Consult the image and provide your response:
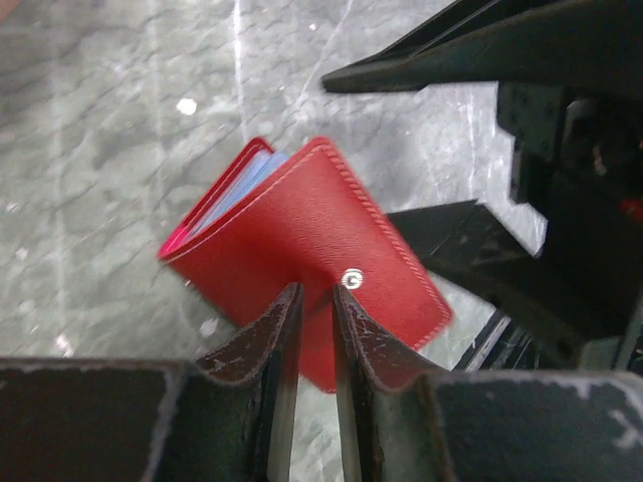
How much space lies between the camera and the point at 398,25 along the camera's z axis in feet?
0.907

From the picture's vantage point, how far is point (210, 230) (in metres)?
0.136

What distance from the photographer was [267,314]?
10.9cm

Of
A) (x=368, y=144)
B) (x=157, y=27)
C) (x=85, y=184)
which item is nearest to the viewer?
(x=85, y=184)

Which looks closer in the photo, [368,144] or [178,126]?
[178,126]

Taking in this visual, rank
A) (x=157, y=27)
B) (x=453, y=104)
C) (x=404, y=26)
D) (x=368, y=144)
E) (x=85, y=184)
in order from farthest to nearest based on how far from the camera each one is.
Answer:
1. (x=453, y=104)
2. (x=404, y=26)
3. (x=368, y=144)
4. (x=157, y=27)
5. (x=85, y=184)

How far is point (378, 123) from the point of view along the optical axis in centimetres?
25.3

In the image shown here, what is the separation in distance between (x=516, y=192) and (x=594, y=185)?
0.059 meters

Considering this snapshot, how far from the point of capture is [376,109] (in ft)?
0.829

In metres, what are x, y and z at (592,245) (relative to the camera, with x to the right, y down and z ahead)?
(0.095, 0.001, 0.136)

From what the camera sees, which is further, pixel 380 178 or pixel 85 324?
pixel 380 178

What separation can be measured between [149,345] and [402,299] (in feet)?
0.336

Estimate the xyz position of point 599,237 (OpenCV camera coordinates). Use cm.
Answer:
(9.5, -0.2, 13.2)

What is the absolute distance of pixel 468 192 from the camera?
0.329 meters

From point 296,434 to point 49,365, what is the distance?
0.182 meters

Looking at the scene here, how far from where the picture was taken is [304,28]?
216 millimetres

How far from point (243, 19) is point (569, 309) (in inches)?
7.51

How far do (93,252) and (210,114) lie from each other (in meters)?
0.077

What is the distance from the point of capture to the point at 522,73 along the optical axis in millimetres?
111

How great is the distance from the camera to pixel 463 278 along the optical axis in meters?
0.169

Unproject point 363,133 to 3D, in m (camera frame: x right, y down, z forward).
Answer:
(0.026, -0.068, 0.243)

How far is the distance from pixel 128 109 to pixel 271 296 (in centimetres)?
9.1

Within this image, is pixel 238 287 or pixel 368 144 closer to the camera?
pixel 238 287
